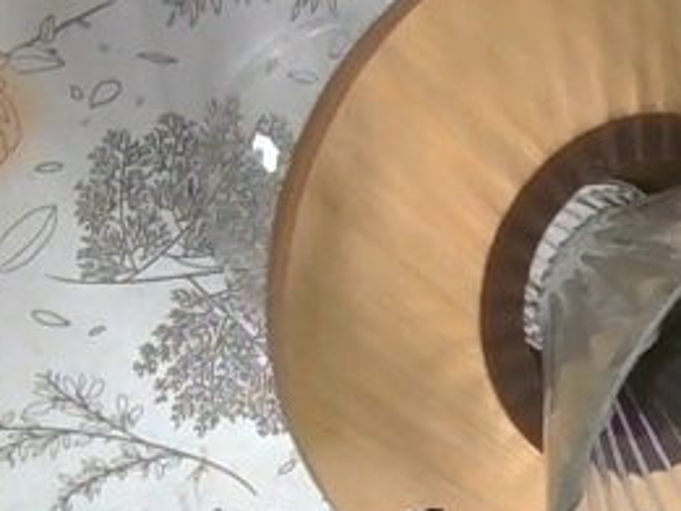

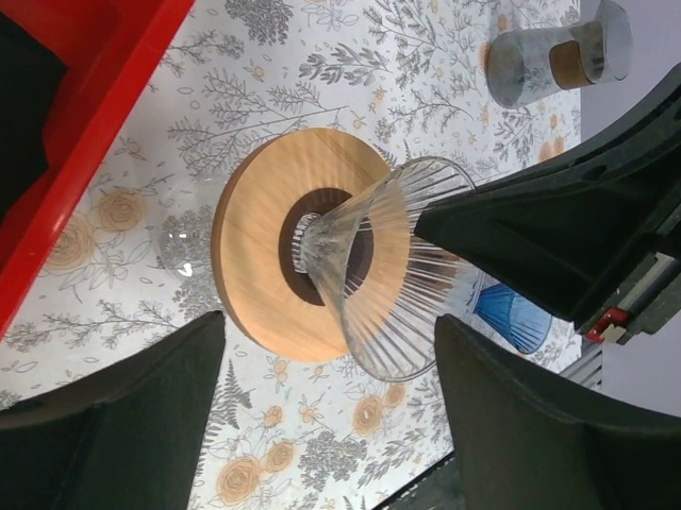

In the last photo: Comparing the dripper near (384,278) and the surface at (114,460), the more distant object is the dripper near (384,278).
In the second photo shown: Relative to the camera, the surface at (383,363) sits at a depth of 20.1 cm.
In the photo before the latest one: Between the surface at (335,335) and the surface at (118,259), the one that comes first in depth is the surface at (335,335).
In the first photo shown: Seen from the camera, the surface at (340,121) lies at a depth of 15.6 cm.
